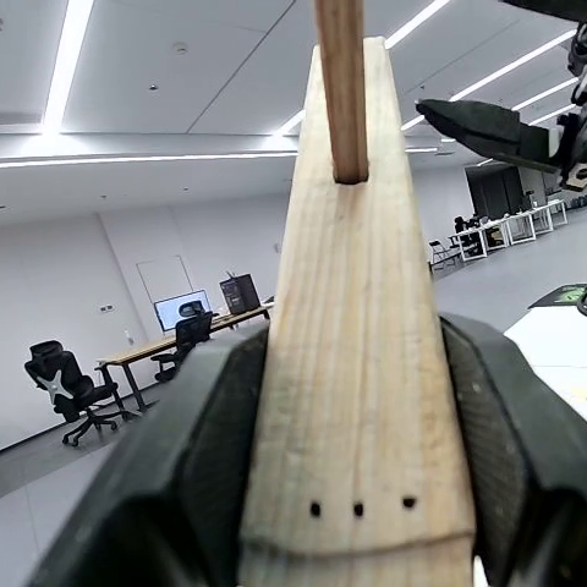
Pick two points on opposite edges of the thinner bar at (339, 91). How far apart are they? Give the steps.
Physical size: about 1.0 cm
Opposite edges: (325, 92), (365, 91)
Apparent size = sqrt((365 - 325)^2 + (92 - 91)^2) = 40 px
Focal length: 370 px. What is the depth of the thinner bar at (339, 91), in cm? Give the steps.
Distance from the camera = focal length * physical size / apparent size = 370 * 1.0 / 40 = 9.2 cm
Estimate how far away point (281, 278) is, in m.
0.10
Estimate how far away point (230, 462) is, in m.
0.07
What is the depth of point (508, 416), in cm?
6.2
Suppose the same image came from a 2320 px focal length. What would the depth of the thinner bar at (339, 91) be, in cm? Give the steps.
Distance from the camera = focal length * physical size / apparent size = 2320 * 1.0 / 40 = 58.0 cm
